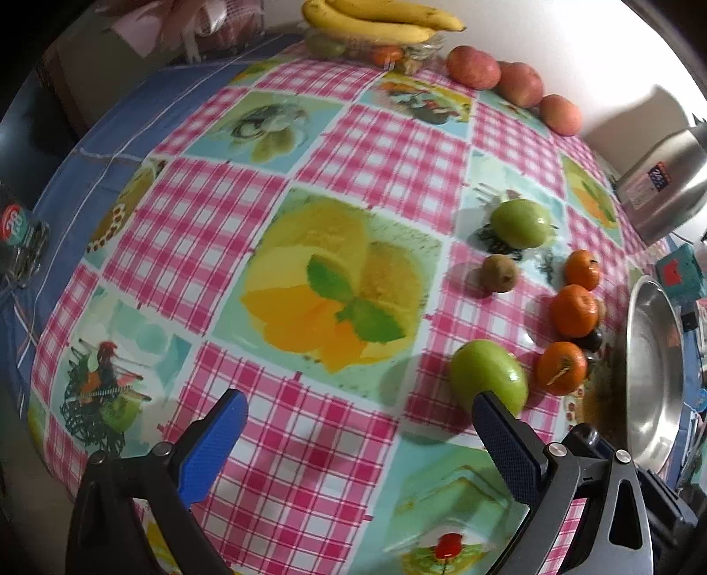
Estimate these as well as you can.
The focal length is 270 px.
Relative to the point at (401, 361), the point at (268, 126) is further back by forty-three millimetres.
The distance between the lens and the point at (162, 373) is one hundred thirty-three millimetres.
Between the point at (438, 225) and the point at (162, 373), the distance is two hundred ten millimetres.
The estimated depth of the point at (167, 194) from the camera is one hundred sixty-eight millimetres.
From the viewpoint of this photo, the point at (438, 225) is one hundred eighty-three millimetres away.
Measured from the camera, the point at (292, 455) is one hundred twenty-nine millimetres away.
